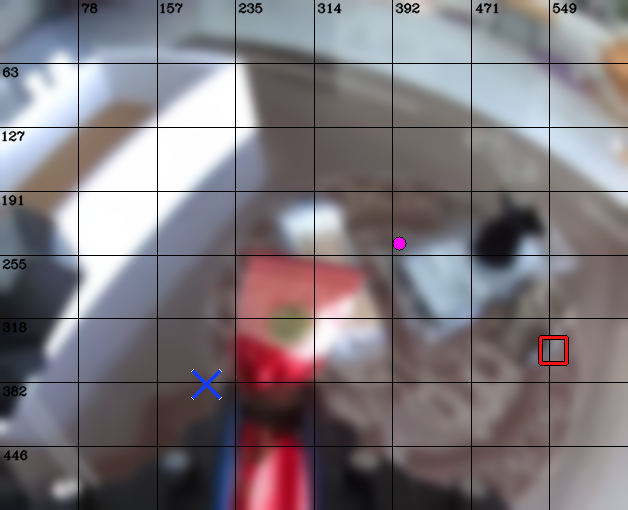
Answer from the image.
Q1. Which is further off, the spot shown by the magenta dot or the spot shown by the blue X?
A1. the spot shown by the magenta dot

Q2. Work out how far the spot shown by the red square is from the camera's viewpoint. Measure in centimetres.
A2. 28.4 cm

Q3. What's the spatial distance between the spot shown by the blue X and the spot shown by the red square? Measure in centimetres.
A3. 32.7 cm

